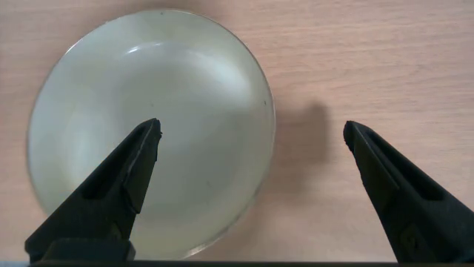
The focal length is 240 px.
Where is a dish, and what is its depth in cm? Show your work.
Pixel: (170, 88)
Endpoints: (48, 77), (261, 182)
Size in the image = √((261 − 48)² + (182 − 77)²) = 237 px
Physical size ≈ 16.3 cm
Depth = focal length × physical size ÷ size in the image = 240 × 16.3 ÷ 237 = 16.5 cm
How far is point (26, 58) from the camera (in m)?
0.203
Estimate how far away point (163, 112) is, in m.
0.173
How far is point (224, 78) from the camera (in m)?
0.172
